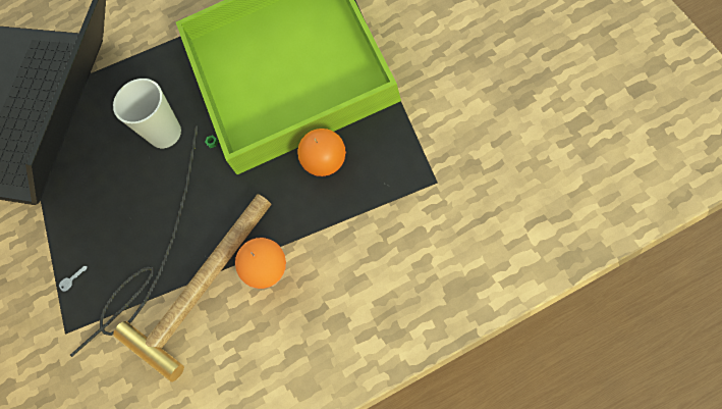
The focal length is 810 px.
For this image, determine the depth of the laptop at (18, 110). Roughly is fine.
1.3 m
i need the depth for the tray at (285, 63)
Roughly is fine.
1.3 m
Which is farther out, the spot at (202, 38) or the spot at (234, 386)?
the spot at (202, 38)
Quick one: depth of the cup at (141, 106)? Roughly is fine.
1.2 m
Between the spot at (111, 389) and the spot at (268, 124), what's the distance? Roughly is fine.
0.4 m
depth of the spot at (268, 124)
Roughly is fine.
1.2 m
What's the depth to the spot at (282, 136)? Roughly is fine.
1.2 m
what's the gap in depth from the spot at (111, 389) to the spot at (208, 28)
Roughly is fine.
0.2 m
